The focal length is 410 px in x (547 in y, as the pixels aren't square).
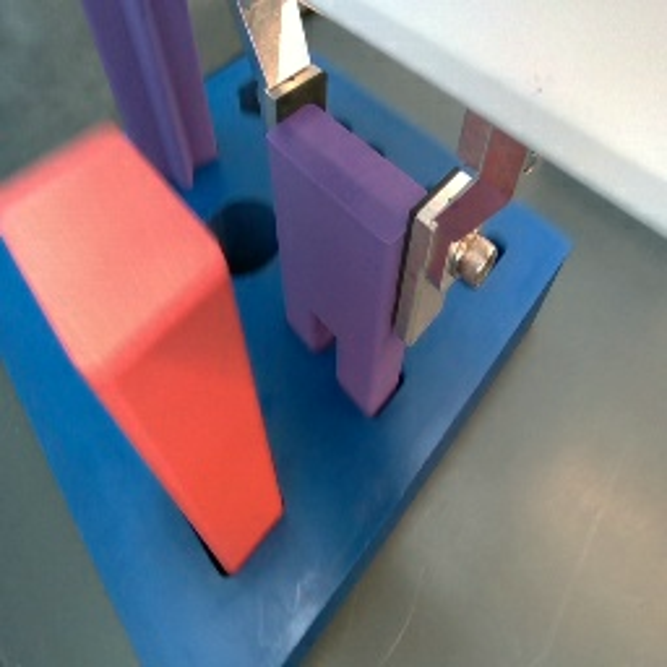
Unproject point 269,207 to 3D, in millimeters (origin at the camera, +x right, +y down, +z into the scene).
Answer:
(-30, -52, 221)

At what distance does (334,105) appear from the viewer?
260mm

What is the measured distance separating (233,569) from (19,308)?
0.478 feet

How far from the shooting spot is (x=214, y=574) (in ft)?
0.460

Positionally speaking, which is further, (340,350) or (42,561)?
(42,561)

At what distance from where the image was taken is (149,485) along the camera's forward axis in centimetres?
15.5

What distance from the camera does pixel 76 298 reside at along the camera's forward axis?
0.211ft

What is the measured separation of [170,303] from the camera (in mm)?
65

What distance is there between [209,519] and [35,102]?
304 mm

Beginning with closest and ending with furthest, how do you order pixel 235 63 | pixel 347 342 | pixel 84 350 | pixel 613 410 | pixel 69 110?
pixel 84 350
pixel 347 342
pixel 613 410
pixel 235 63
pixel 69 110

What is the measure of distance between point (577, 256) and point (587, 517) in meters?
0.135

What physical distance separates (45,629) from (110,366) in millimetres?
175

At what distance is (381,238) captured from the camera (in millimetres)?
115

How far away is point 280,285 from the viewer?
196 mm

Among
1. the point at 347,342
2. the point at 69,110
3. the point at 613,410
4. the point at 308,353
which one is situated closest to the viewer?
the point at 347,342

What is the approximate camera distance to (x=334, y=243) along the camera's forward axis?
0.440 feet

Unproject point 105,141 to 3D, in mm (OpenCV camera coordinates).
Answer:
(-44, -30, 82)

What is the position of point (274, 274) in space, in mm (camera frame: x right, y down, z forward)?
(-25, -23, 199)

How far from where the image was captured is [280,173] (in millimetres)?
142

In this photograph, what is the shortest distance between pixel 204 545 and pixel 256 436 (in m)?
0.061

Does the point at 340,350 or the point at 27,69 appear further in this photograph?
the point at 27,69

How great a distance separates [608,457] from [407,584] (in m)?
0.118

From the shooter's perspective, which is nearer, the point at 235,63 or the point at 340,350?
the point at 340,350
